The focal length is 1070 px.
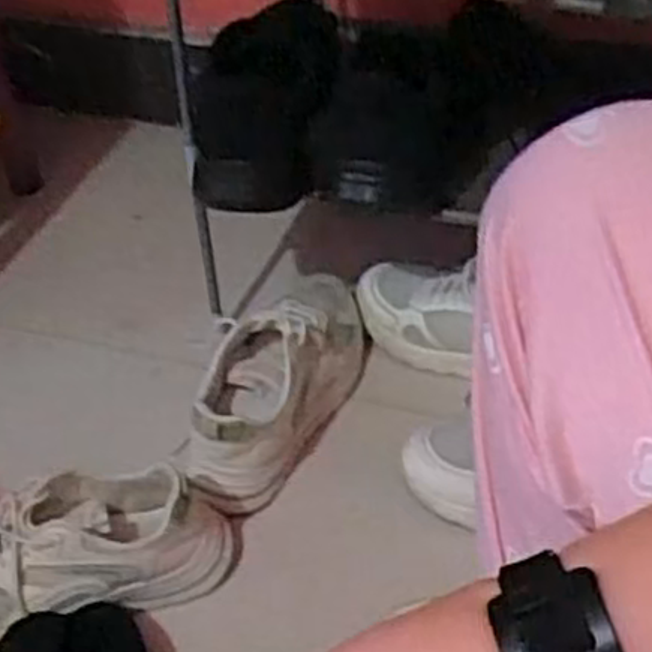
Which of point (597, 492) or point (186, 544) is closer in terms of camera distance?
point (597, 492)

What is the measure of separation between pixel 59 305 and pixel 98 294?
40 millimetres

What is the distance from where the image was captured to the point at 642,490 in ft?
1.316

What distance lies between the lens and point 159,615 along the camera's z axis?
799mm

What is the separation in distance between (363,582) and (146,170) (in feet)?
2.066

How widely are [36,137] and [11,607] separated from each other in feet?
2.114

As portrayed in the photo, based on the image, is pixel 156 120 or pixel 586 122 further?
pixel 156 120

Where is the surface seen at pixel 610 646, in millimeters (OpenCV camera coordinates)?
(88, 99, 326)

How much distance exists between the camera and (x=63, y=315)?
3.457 feet

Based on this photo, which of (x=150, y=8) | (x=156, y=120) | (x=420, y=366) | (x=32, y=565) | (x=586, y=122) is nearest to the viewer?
(x=586, y=122)

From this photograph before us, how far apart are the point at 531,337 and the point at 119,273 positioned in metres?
0.736

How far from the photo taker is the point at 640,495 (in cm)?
40.2

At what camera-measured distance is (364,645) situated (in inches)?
13.69

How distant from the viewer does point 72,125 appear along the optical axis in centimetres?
128.4

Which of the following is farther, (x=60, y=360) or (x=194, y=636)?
(x=60, y=360)

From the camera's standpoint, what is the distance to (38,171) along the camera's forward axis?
1244mm

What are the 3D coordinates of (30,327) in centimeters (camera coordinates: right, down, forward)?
(-29.3, 0.1, 104.8)

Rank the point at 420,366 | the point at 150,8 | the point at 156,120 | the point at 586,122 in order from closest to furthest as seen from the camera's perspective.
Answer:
the point at 586,122 → the point at 420,366 → the point at 150,8 → the point at 156,120

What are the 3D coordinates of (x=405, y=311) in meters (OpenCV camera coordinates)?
(0.071, -0.013, 0.962)

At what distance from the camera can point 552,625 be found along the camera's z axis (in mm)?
331

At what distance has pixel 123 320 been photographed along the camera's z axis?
3.427 feet

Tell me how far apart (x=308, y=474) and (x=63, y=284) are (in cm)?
37.2

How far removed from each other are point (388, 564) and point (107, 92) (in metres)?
0.770
